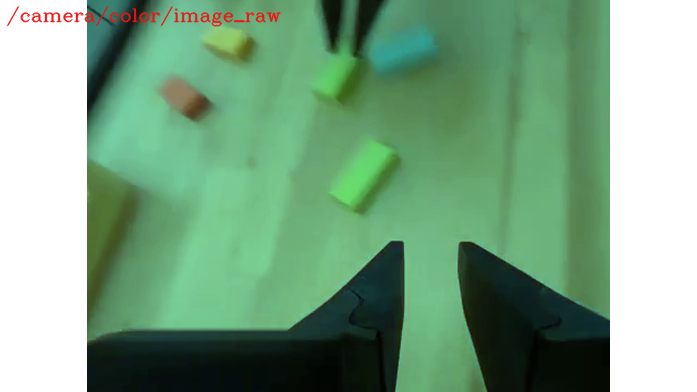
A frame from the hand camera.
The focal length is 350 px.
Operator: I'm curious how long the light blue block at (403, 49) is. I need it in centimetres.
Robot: 6.5 cm
